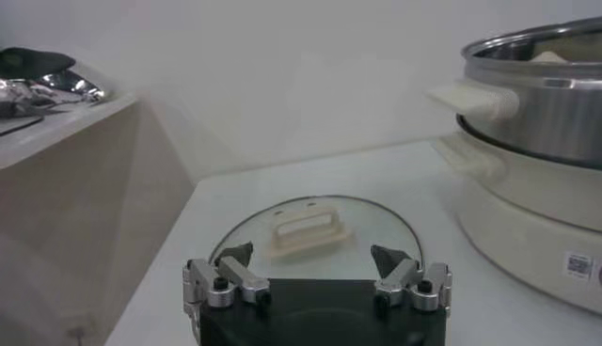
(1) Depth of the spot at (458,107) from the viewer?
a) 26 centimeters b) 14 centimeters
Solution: a
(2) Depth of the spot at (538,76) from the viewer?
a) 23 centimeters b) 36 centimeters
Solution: a
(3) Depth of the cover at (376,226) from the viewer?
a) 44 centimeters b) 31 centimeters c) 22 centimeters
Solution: a
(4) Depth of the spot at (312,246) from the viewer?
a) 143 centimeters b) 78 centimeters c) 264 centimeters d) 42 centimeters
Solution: d
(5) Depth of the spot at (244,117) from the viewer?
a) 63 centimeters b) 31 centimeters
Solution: a
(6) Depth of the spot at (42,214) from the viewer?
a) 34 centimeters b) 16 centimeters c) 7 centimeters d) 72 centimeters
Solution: d
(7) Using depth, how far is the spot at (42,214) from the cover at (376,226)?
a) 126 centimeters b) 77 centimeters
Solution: b
